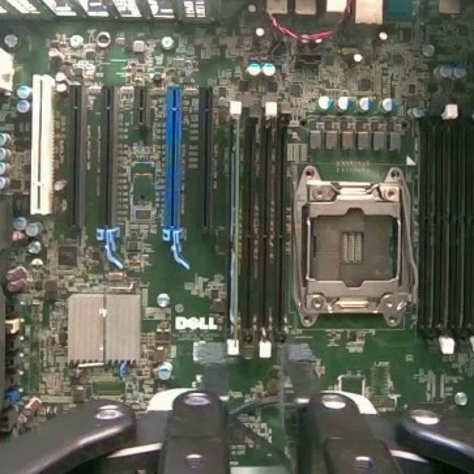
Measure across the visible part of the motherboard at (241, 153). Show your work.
Actual span: about 25.4 cm
Edges: (237, 13), (250, 400)
Span in the image = sqrt((250 - 237)^2 + (400 - 13)^2) = 387 px
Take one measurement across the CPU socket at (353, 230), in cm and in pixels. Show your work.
Actual span: about 8.5 cm
Edges: (353, 182), (353, 312)
Span in the image = 312 - 182 = 130 px
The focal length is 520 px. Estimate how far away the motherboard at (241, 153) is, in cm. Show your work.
Distance = focal length * actual span / span in the image = 520 * 25.4 / 387 = 34.1 cm
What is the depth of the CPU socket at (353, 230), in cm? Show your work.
Distance = focal length * actual span / span in the image = 520 * 8.5 / 130 = 34.0 cm
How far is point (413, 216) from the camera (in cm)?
34.0
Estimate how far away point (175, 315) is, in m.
0.334
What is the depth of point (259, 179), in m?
0.334
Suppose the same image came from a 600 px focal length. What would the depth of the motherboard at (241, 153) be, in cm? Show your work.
Distance = focal length * actual span / span in the image = 600 * 25.4 / 387 = 39.4 cm
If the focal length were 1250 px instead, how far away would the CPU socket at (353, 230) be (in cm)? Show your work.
Distance = focal length * actual span / span in the image = 1250 * 8.5 / 130 = 81.7 cm
